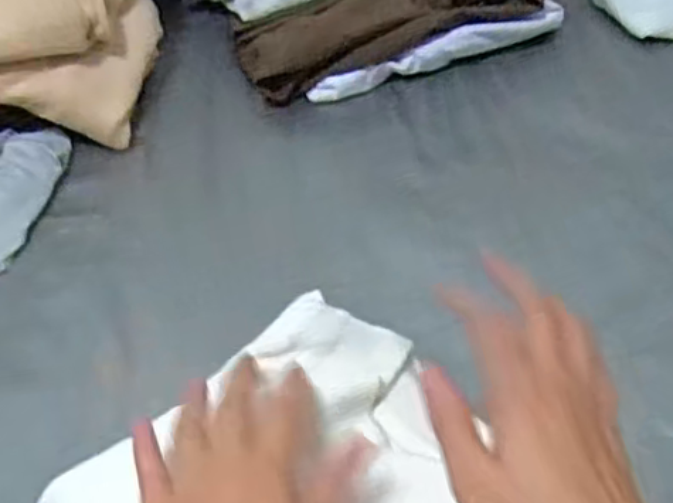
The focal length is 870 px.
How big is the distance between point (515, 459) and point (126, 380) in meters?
0.31

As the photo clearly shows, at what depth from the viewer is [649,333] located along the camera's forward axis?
55.6 centimetres

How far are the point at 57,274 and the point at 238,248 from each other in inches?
5.16

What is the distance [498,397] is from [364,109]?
0.43 m

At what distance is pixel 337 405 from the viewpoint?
484 mm

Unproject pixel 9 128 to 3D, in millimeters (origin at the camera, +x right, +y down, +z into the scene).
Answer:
(-265, -100, 715)

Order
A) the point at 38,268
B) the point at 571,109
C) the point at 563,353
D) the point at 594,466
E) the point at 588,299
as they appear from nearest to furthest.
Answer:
the point at 594,466 < the point at 563,353 < the point at 588,299 < the point at 38,268 < the point at 571,109

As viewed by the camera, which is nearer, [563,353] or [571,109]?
[563,353]

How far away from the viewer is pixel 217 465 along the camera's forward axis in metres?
0.41

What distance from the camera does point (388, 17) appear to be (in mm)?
746

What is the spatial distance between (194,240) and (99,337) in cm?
10.0

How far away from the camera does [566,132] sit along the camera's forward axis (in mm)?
696

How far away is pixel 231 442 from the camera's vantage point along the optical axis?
416 millimetres

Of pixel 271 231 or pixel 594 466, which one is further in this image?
pixel 271 231

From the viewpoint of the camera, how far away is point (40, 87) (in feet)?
2.30

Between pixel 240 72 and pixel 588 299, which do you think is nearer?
pixel 588 299

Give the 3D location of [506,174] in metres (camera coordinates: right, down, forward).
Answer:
(0.133, -0.060, 0.675)

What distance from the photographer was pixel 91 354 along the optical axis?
1.943 feet

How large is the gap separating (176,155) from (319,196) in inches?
5.08

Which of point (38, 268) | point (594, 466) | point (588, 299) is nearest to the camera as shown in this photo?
point (594, 466)

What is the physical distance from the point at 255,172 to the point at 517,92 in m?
0.24

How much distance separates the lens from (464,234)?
644 mm

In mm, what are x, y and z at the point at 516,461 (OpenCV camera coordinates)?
(72, 83, 347)
